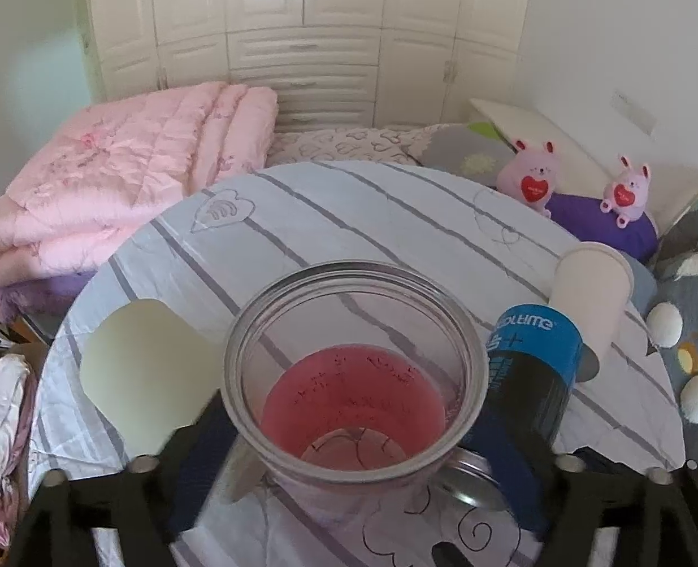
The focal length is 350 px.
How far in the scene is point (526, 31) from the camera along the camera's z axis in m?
1.329

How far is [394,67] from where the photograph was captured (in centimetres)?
157.5

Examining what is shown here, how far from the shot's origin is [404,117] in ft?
5.875

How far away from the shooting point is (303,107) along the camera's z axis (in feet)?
5.602

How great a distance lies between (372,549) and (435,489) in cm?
4.9

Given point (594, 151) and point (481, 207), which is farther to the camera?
point (594, 151)

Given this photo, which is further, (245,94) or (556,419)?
(245,94)

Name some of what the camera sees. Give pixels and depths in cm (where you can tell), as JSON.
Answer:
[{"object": "pale disc", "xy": [146, 369], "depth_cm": 13.8}, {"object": "clear plastic cup", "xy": [355, 373]}, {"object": "pink quilt", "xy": [124, 176], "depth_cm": 69.1}, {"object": "round table", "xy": [304, 209], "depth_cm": 32.6}]

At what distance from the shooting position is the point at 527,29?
4.317ft

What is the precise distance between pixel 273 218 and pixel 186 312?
0.122 metres

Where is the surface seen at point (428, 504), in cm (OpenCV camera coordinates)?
(4.4, 12.1, 16.1)

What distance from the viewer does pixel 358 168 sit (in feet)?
1.262

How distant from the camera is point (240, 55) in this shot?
1.449 meters

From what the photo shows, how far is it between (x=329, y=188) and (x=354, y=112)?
64.56 inches

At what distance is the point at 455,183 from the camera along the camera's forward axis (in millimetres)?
376

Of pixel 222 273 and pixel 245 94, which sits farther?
pixel 245 94

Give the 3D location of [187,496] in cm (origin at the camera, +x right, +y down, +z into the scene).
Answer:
(-3.9, 5.0, 6.5)

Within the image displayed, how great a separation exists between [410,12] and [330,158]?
0.982m
